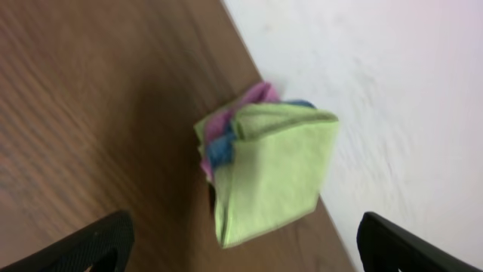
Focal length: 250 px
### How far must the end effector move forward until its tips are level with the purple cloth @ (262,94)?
About 10.5 inches

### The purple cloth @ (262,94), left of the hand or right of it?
Right

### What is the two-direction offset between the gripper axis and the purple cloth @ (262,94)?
Right 1.1 inches, then down 1.1 inches

